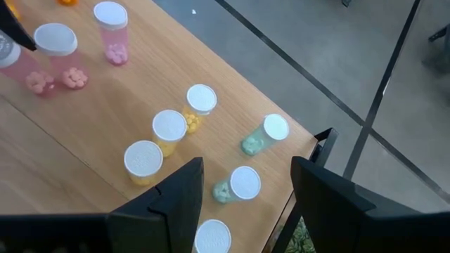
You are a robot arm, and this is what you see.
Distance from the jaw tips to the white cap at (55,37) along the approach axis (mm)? 90
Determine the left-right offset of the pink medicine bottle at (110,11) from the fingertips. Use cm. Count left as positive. 11.5
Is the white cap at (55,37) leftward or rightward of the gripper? left
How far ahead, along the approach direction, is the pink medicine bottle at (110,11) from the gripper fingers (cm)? 12.4
